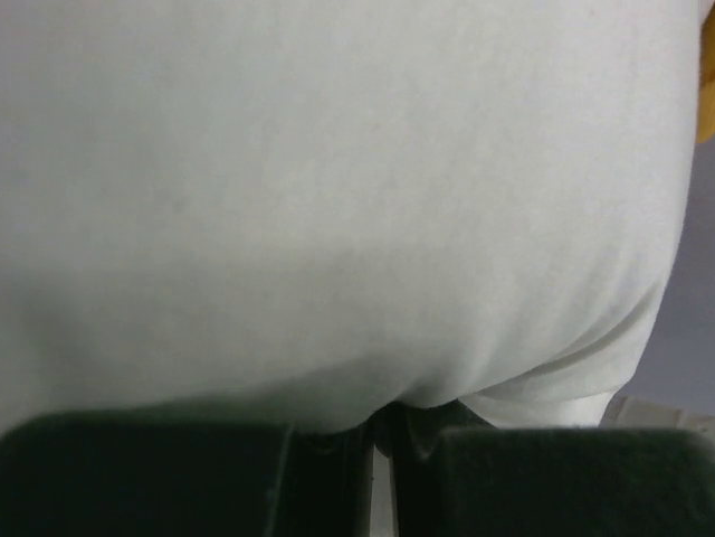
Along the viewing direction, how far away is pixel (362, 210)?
7.0 centimetres
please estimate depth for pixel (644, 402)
48.6 centimetres
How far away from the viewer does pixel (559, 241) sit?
8.4 centimetres
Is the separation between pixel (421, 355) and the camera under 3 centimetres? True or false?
False
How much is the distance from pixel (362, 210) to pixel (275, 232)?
1.3 centimetres
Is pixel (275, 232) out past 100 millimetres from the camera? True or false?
False
